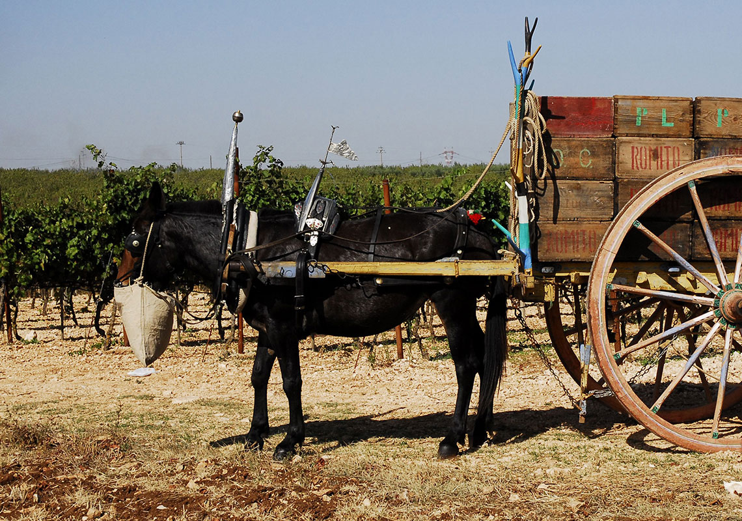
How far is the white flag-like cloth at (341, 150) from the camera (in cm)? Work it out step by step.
Edge pixels: (328, 148), (358, 158)
True span ≈ 25.1 cm
Span in pixels = √((358 - 328)² + (158 - 148)²) = 32 px
Focal length ≈ 720 px
Distance = focal length × true span / span in pixels = 720 × 25.1 / 32 = 564.8 cm
